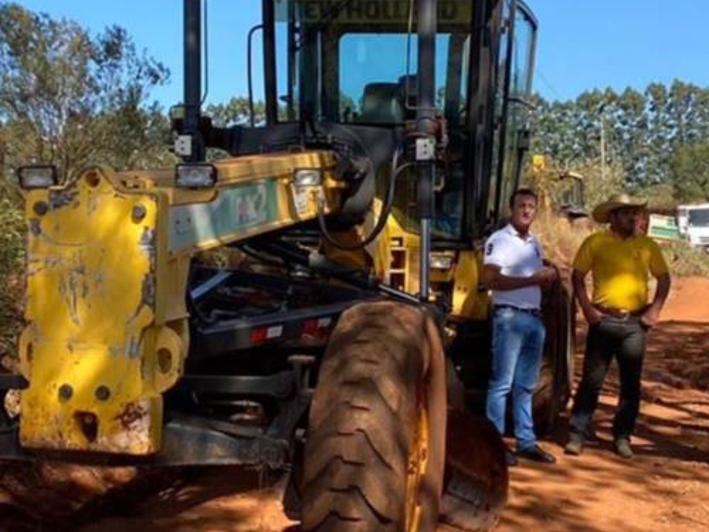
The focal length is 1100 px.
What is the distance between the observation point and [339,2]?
720cm

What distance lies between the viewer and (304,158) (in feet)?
17.7

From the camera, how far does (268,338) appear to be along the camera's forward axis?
16.5ft

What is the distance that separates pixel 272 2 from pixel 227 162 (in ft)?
9.05

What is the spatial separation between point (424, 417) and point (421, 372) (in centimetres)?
43

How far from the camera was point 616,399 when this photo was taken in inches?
405

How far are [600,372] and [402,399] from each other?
3.86 metres

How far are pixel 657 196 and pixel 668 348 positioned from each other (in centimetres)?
6039

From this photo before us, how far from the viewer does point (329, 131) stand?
20.6 ft

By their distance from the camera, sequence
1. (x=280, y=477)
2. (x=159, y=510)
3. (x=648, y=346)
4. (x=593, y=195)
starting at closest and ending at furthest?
(x=280, y=477)
(x=159, y=510)
(x=648, y=346)
(x=593, y=195)

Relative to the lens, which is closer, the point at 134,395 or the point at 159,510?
the point at 134,395

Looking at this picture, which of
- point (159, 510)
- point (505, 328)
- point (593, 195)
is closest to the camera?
point (159, 510)

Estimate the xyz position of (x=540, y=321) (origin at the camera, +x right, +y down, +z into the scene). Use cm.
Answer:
(124, 37, 741)

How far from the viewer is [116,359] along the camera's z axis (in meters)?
3.97

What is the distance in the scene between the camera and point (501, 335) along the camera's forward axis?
23.8 ft

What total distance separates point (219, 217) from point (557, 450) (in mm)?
4148

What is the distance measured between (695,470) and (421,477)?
3337 millimetres

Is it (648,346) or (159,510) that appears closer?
(159,510)

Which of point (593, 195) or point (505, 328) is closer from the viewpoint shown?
point (505, 328)

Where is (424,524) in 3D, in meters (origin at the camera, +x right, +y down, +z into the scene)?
(0.30, 1.11, 4.75)

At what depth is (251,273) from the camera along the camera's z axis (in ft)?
19.8

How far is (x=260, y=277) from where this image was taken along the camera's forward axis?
594cm

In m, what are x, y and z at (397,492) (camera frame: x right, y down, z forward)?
(0.16, 0.84, 4.07)
